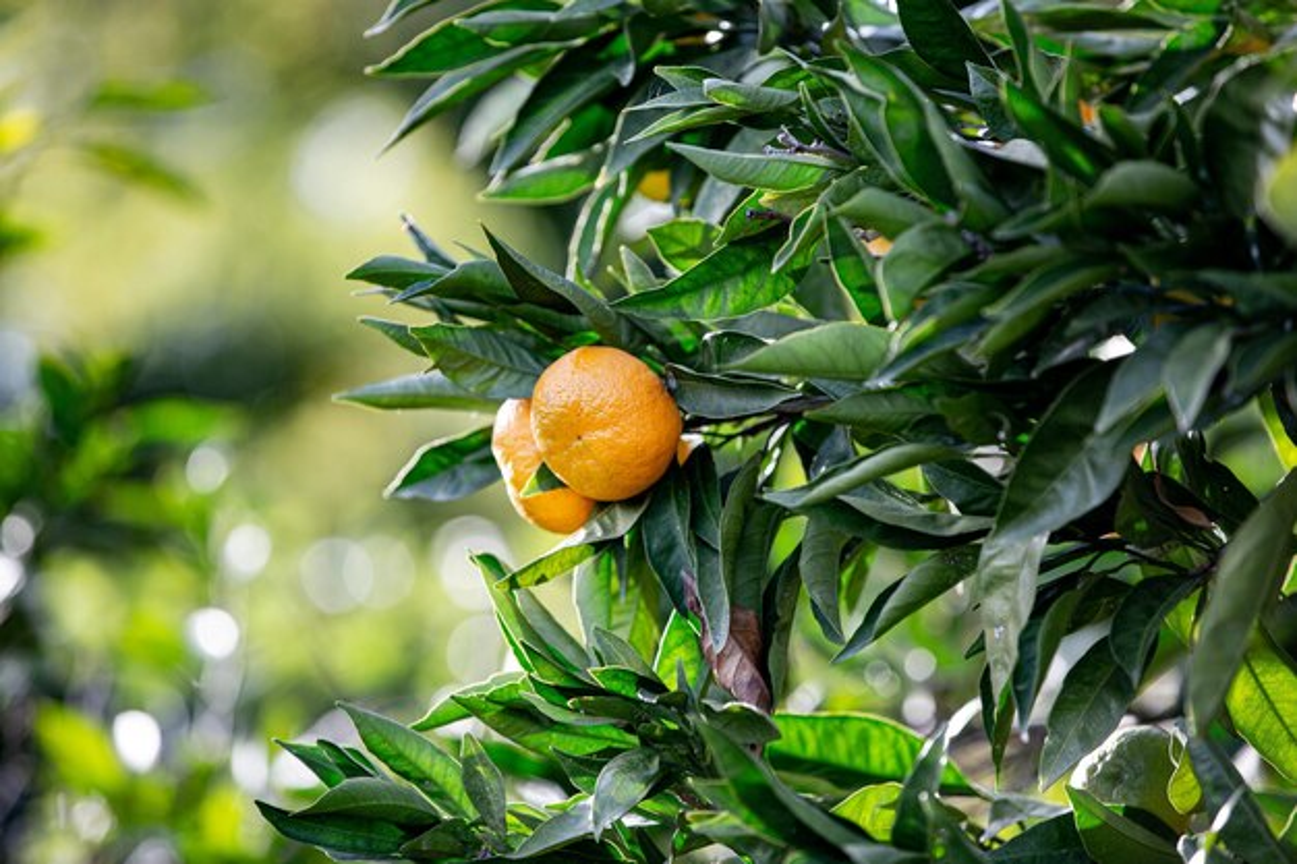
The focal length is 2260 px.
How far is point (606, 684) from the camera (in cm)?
91.2
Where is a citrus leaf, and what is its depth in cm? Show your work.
Pixel: (715, 286)
Endpoints: (614, 307), (786, 274)
Size in the image = √((786 - 614)² + (307 - 274)²) = 175 px
Physical size ≈ 7.1 cm
Depth = focal length × physical size / size in the image = 2260 × 7.1 / 175 = 91.7 cm
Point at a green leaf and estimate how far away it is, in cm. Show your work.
Pixel: (850, 751)
Endpoints: (771, 742), (958, 769)
Size in the image = √((958 - 771)² + (769 - 742)²) = 189 px
Physical size ≈ 8.3 cm
Depth = focal length × physical size / size in the image = 2260 × 8.3 / 189 = 99.2 cm
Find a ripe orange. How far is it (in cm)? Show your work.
Pixel: (606, 423)
Endpoints: (560, 357), (649, 485)
Size in the image = √((649 - 560)² + (485 - 357)²) = 156 px
Physical size ≈ 6.4 cm
Depth = focal length × physical size / size in the image = 2260 × 6.4 / 156 = 92.7 cm
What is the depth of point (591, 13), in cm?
104.0
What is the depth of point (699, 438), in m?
0.97
